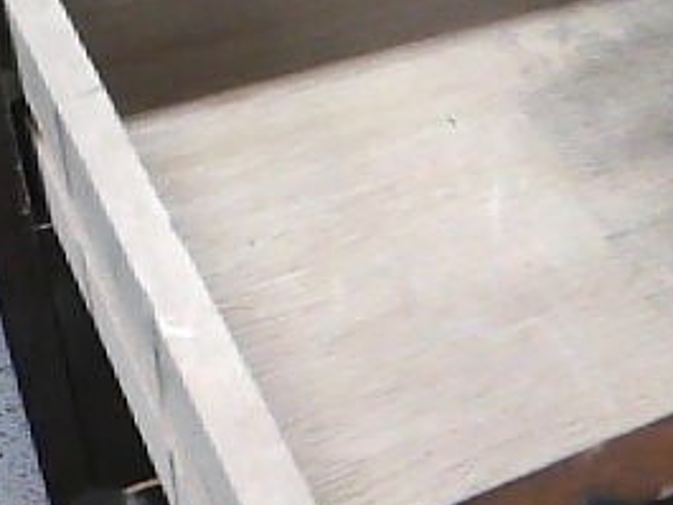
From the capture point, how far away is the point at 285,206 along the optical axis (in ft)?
0.888

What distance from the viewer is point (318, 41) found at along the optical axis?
29.8cm

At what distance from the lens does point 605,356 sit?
0.257 m

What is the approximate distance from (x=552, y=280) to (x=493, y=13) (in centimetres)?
8.4

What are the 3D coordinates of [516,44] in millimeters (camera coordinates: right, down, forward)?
(46, -53, 315)

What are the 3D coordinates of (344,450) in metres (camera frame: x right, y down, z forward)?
(0.001, 0.037, 0.234)

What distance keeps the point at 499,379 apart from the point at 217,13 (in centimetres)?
10.7

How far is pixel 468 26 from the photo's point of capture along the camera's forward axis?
31.6 centimetres

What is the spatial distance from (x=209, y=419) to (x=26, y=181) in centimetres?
14.0

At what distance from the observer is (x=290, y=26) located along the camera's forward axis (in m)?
0.296

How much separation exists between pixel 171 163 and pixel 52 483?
0.114 meters

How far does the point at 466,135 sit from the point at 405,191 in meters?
0.024

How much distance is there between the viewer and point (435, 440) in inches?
9.41

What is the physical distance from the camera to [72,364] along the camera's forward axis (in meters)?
0.312

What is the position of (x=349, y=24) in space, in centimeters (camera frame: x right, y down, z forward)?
(0.3, -5.6, 30.3)

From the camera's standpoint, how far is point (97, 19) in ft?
0.890

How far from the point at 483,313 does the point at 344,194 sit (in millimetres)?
42

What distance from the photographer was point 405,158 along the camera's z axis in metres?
0.286
